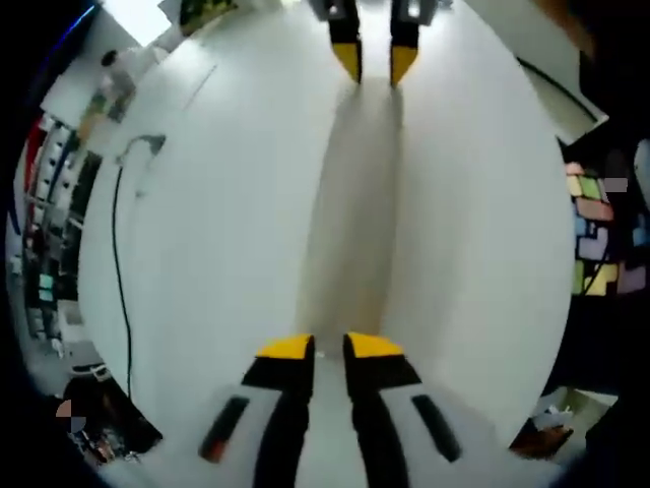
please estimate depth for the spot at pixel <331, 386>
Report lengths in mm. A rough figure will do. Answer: 142 mm
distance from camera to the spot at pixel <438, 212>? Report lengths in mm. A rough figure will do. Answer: 149 mm
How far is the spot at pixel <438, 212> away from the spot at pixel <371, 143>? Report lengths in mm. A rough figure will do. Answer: 78 mm
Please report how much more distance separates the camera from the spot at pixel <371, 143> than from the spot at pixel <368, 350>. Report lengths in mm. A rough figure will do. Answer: 73 mm
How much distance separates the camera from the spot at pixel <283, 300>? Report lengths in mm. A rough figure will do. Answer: 161 mm
